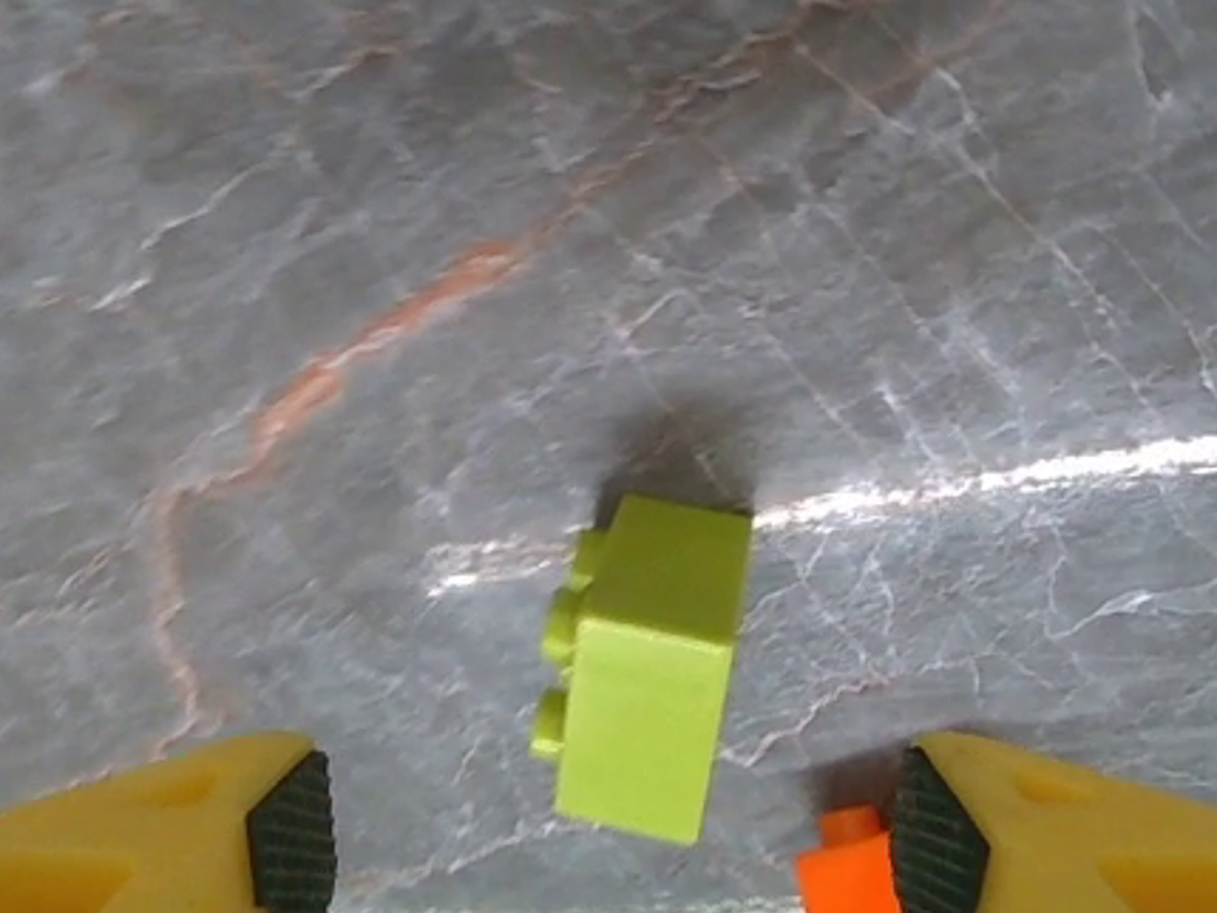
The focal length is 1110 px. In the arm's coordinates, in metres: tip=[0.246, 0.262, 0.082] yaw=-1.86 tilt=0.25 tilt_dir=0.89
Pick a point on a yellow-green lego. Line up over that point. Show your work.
Yellow-green lego: at (642, 622)
Going straight down, the gripper lands at: (720, 449)
Gap right in the image ≈ -0.005 m
Gap up in the image ≈ -0.009 m
Image right, in the arm's axes = (cos(yaw), sin(yaw)) = (cos(-1.86), sin(-1.86)) = (-0.285, -0.958)
Image up, in the arm's axes = (-sin(yaw), cos(yaw)) = (0.958, -0.285)
Move = gap right × image right + gap up × image up = -0.005 × (-0.285, -0.958) + (-0.009) × (0.958, -0.285) = (-0.007, 0.007) m
Target = tip + move = (0.246, 0.262) + (-0.007, 0.007) = (0.239, 0.269) m
Length of the move = √((-0.007)² + 0.007²) = 0.010 m
Already lined up (within 0.02 m)? 0.010 < 0.02, so yes
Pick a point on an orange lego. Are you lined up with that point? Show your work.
Orange lego: at (843, 877)
Going straight down, the gripper lands at: (720, 449)
Gap right in the image ≈ 0.022 m
Gap up in the image ≈ -0.059 m
Image right, in the arm's axes = (cos(yaw), sin(yaw)) = (cos(-1.86), sin(-1.86)) = (-0.285, -0.958)
Image up, in the arm's axes = (-sin(yaw), cos(yaw)) = (0.958, -0.285)
Move = gap right × image right + gap up × image up = 0.022 × (-0.285, -0.958) + (-0.059) × (0.958, -0.285) = (-0.063, -0.004) m
Target = tip + move = (0.246, 0.262) + (-0.063, -0.004) = (0.183, 0.258) m
Length of the move = √((-0.063)² + (-0.004)²) = 0.063 m
Lined up (within 0.02 m)? 0.063 ≥ 0.02, so no
